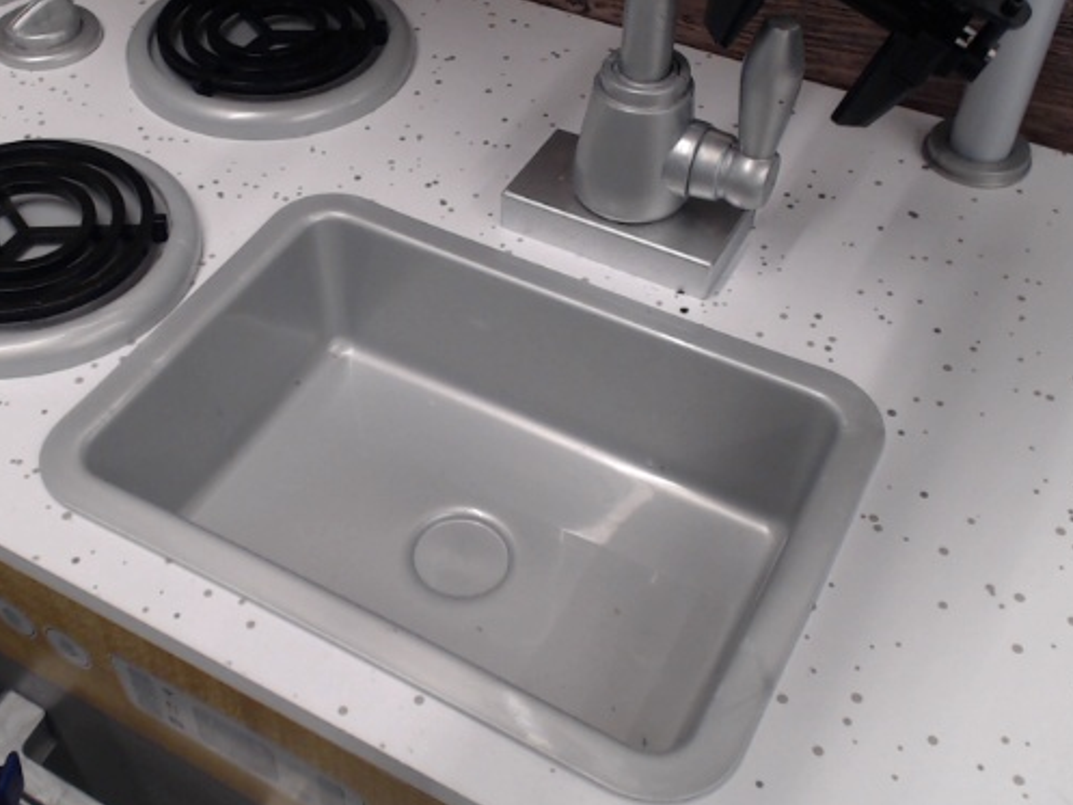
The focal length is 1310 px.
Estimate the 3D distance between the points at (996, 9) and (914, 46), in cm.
2.5
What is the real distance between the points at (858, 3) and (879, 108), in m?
0.036
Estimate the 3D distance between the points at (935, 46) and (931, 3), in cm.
2.0
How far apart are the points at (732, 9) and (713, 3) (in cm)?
0.7
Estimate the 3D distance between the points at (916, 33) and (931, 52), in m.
0.008
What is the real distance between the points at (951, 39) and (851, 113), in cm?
4.6
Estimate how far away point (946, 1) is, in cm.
40.6
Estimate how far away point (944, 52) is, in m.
0.404
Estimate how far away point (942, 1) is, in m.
0.405
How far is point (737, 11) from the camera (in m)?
0.439
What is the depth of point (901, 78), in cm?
41.8
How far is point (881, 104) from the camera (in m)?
0.431
